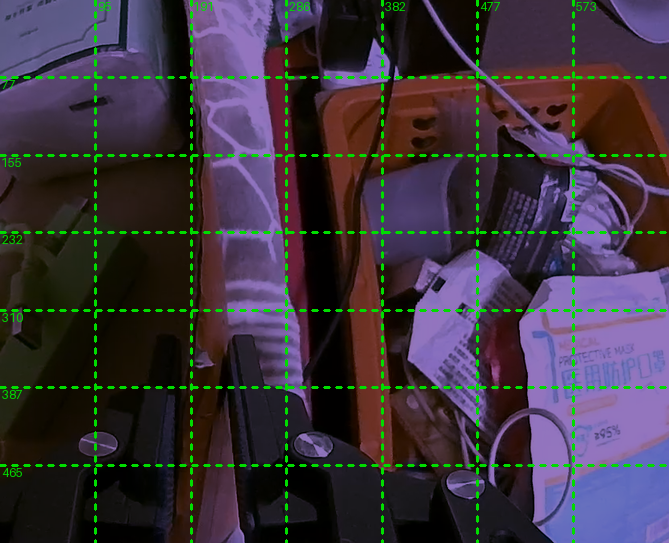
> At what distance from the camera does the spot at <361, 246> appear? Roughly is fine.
~283 mm.
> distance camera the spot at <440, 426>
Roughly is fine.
~283 mm.
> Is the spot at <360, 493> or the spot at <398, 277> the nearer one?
The spot at <360, 493>.
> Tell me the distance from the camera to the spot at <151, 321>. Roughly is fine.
~190 mm.
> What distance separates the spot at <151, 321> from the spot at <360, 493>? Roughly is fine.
~141 mm.
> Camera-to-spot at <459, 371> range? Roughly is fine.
~258 mm.
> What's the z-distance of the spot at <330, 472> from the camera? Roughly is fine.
~78 mm.
